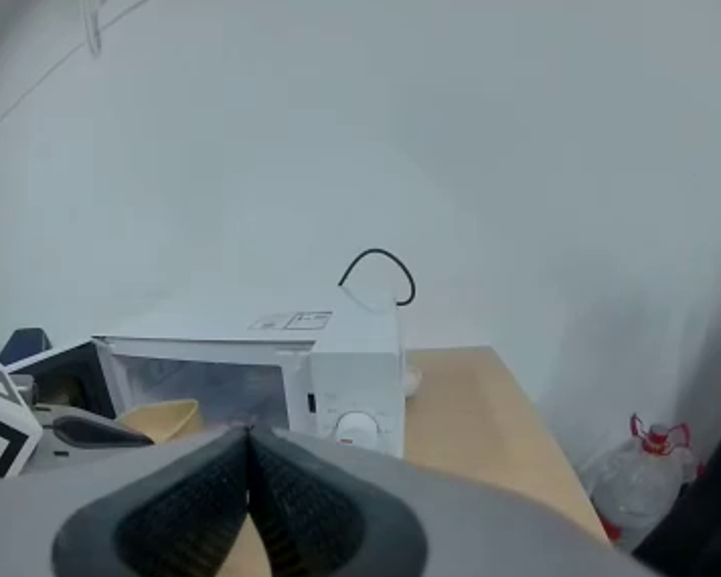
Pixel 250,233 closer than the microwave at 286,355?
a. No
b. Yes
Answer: a.
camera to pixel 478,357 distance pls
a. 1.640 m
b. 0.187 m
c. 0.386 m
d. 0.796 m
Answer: d.
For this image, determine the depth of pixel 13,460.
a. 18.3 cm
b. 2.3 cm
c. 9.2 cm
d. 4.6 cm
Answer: c.
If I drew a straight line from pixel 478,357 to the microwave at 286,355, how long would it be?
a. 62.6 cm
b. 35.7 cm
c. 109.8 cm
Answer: a.
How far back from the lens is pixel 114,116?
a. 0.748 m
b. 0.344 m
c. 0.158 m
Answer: a.
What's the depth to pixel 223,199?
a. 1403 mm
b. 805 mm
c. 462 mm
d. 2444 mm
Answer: b.
